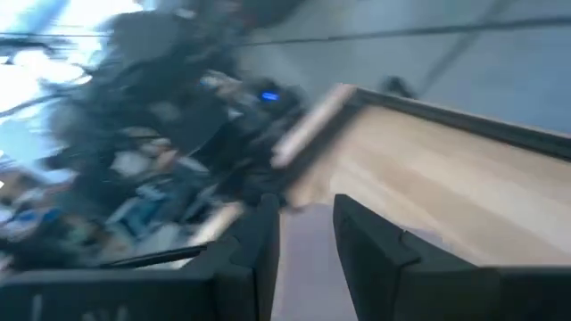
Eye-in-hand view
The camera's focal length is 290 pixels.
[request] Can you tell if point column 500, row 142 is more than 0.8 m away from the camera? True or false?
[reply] False
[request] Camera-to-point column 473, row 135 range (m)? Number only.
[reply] 0.45
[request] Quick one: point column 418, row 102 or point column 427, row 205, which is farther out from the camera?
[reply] point column 418, row 102
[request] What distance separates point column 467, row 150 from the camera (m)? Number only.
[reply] 0.45
